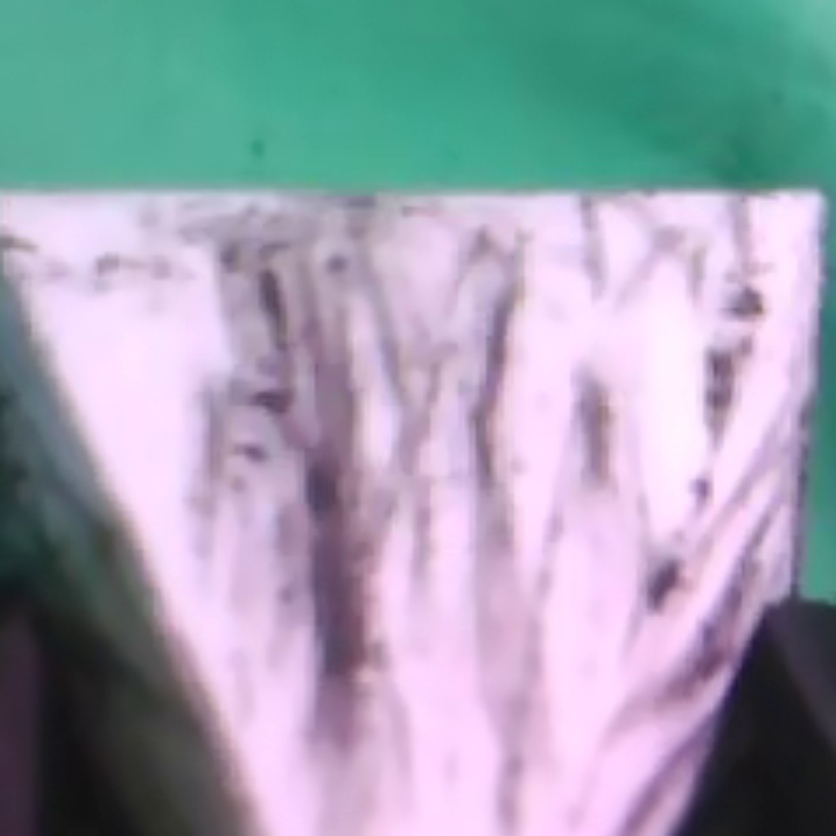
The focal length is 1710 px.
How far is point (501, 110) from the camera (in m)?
0.138
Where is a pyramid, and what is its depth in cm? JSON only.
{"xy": [407, 491], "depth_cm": 10.6}
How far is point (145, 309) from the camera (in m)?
0.111
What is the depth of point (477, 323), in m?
0.111
